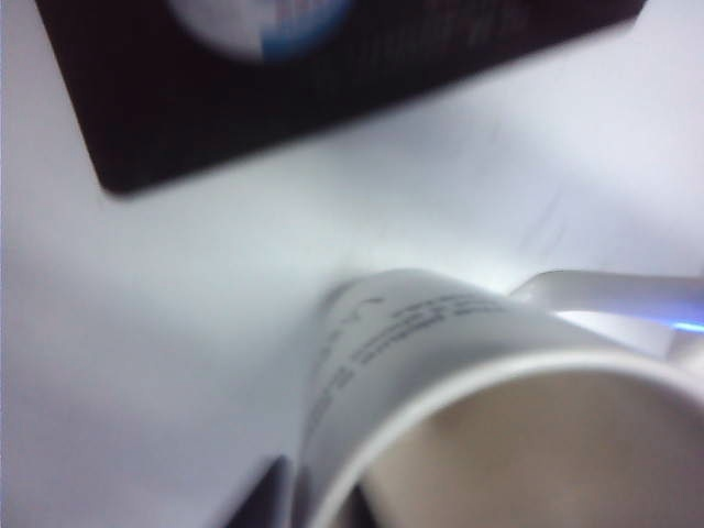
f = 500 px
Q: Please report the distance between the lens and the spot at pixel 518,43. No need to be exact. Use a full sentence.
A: The distance from the camera to the spot at pixel 518,43 is 22cm.
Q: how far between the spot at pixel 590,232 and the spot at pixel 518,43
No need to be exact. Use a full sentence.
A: The direct distance between the spot at pixel 590,232 and the spot at pixel 518,43 works out to 9cm.
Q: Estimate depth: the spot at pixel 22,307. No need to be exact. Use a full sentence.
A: The estimated depth of the spot at pixel 22,307 from the camera is 20cm.
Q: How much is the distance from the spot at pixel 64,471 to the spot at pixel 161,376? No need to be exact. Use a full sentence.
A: distance from the spot at pixel 64,471 to the spot at pixel 161,376 is roughly 5cm
